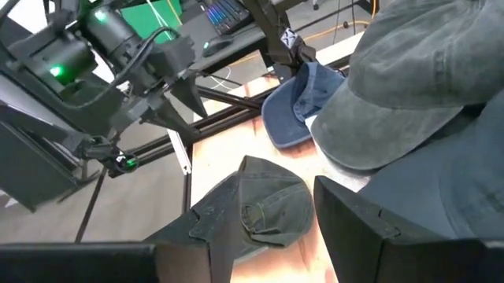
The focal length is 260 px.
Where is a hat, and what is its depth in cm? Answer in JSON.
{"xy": [428, 57], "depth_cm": 21.0}
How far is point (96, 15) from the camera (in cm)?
31.2
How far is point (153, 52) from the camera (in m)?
0.326
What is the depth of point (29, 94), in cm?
225.4
